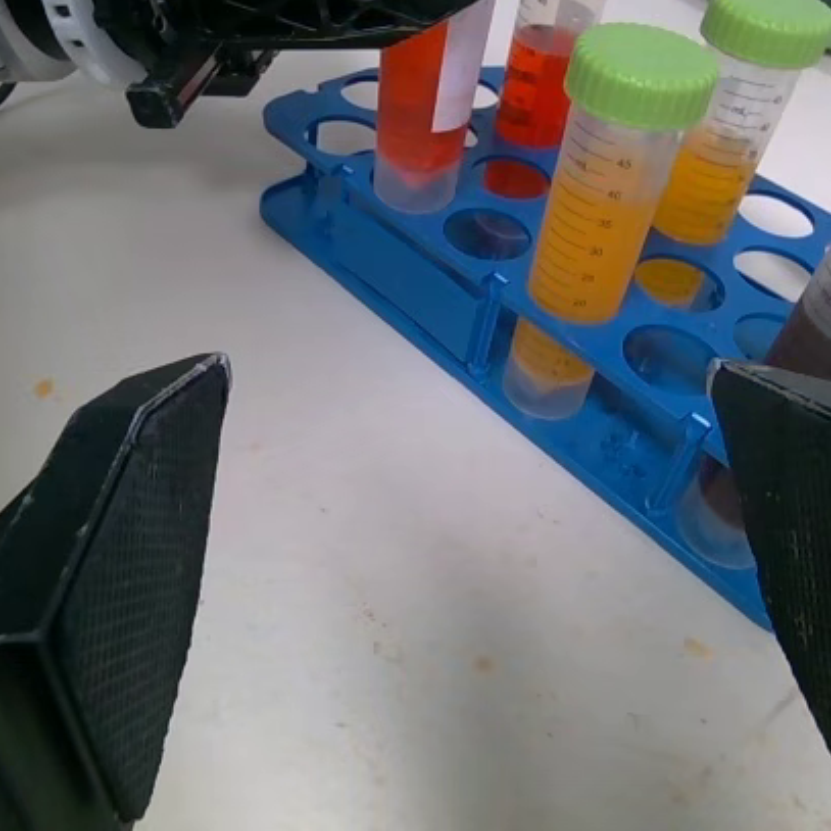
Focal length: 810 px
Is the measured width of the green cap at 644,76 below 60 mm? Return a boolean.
true
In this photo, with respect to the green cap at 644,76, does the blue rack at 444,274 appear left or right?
left
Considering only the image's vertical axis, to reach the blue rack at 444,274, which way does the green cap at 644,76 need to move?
down
